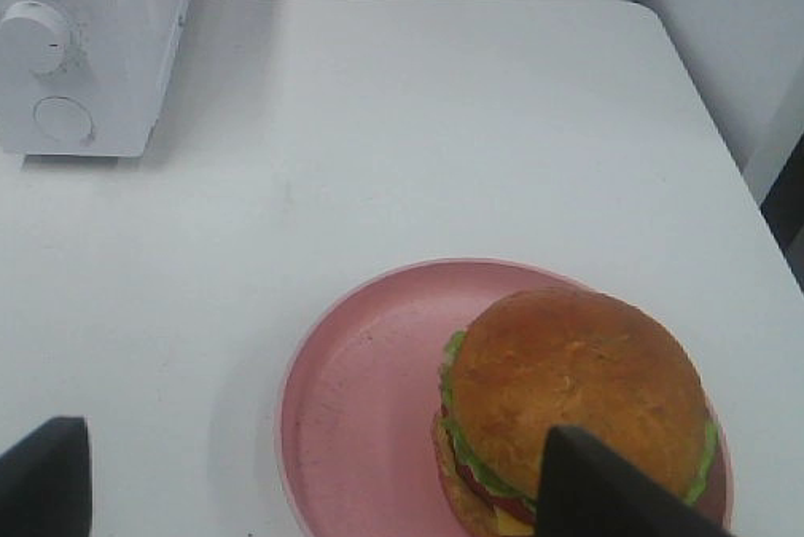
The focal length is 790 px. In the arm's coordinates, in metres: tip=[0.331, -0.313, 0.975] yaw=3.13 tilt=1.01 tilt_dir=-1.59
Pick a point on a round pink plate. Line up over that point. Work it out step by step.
Round pink plate: pixel (370, 443)
Going straight down, the gripper lands: below the image
Gap right in the image ≈ 0.034 m
Gap up in the image ≈ 0.118 m
Image right, in the arm's axes = (cos(yaw), sin(yaw)) = (cos(3.13), sin(3.13)) = (-1.000, 0.012)
Image up, in the arm's axes = (-sin(yaw), cos(yaw)) = (-0.012, -1.000)
Move = gap right * image right + gap up * image up = 0.034 * (-1.000, 0.012) + 0.118 * (-0.012, -1.000) = (-0.035, -0.118) m
Target = tip + move = (0.331, -0.313) + (-0.035, -0.118) = (0.296, -0.431) m
Distance to move = sqrt((-0.035)^2 + (-0.118)^2) = 0.123 m
Lined up before moving (within 0.02 m)? 0.123 >= 0.02, so no
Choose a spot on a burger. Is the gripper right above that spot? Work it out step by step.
Burger: pixel (573, 402)
Going straight down, the gripper lands: below the image
Gap right in the image ≈ 0.094 m
Gap up in the image ≈ 0.084 m
Image right, in the arm's axes = (cos(yaw), sin(yaw)) = (cos(3.13), sin(3.13)) = (-1.000, 0.012)
Image up, in the arm's axes = (-sin(yaw), cos(yaw)) = (-0.012, -1.000)
Move = gap right * image right + gap up * image up = 0.094 * (-1.000, 0.012) + 0.084 * (-0.012, -1.000) = (-0.095, -0.083) m
Target = tip + move = (0.331, -0.313) + (-0.095, -0.083) = (0.236, -0.396) m
Distance to move = sqrt((-0.095)^2 + (-0.083)^2) = 0.126 m
Lined up (within 0.02 m)? 0.126 >= 0.02, so no
